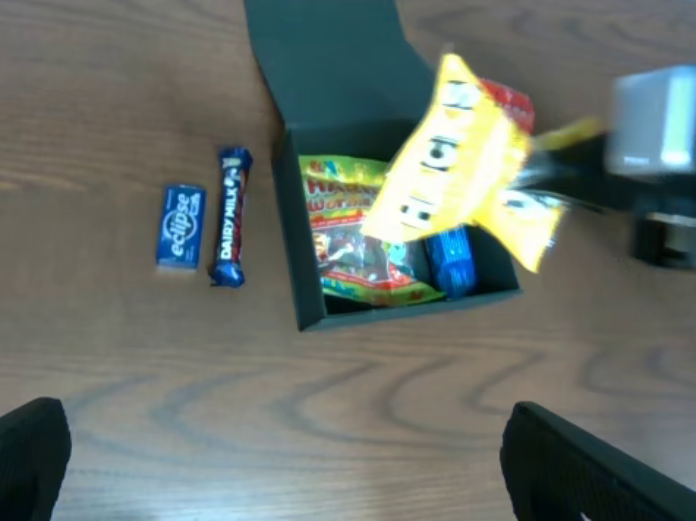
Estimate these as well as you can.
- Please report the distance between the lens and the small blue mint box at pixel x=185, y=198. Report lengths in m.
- ~0.463m.
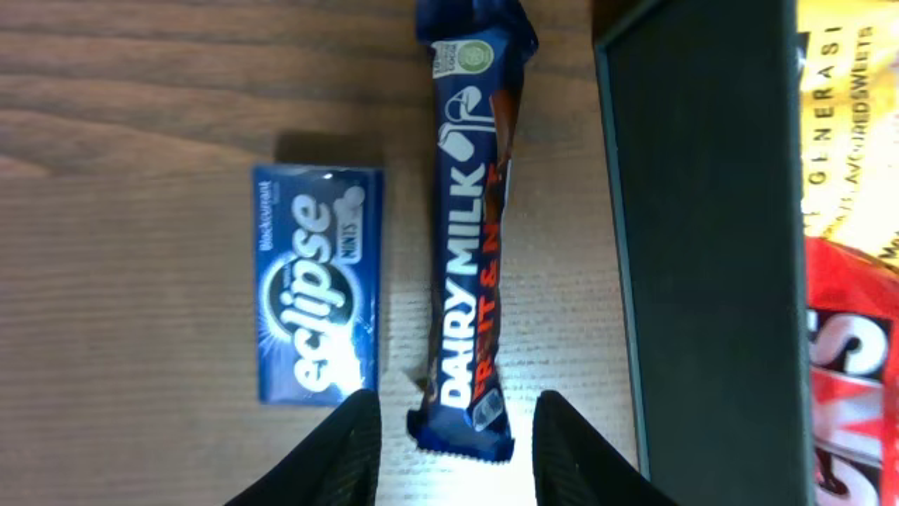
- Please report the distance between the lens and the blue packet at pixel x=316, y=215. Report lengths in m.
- ~0.135m.
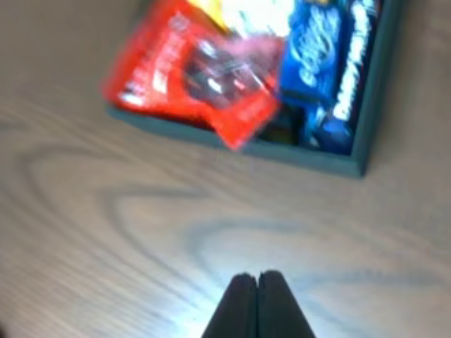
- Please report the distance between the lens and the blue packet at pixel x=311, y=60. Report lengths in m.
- ~0.306m.
